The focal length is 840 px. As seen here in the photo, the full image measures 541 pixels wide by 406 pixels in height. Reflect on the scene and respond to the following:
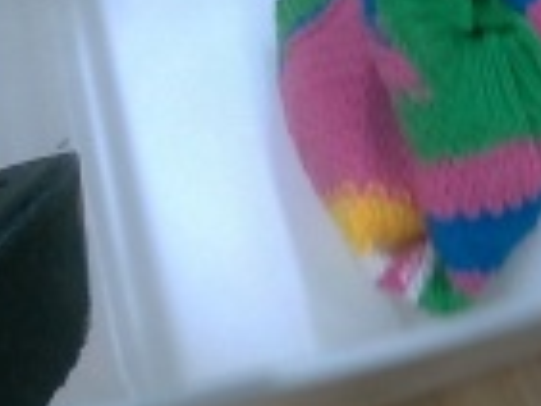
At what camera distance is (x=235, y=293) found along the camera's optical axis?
22.4 centimetres

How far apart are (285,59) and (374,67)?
0.107 feet

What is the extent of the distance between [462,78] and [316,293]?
0.070m

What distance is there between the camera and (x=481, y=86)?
186mm

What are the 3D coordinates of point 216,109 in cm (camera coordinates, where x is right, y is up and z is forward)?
(-1.5, 2.8, 24.8)

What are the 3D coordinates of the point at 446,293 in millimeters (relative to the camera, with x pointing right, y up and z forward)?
(43, -21, 198)

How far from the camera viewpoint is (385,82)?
0.609ft

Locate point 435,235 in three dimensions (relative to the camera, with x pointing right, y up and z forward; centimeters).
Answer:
(3.8, -0.7, 18.9)

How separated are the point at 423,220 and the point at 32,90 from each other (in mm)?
127

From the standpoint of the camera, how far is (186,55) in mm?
258

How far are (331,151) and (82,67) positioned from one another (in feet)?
0.323

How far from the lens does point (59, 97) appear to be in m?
0.256

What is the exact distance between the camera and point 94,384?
207 millimetres

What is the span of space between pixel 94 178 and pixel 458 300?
110 millimetres

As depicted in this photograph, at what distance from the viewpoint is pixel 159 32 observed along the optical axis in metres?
0.263

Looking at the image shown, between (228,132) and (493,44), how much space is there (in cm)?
8.5

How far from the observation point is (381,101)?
0.642 ft

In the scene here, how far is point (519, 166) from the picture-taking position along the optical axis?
7.30 inches
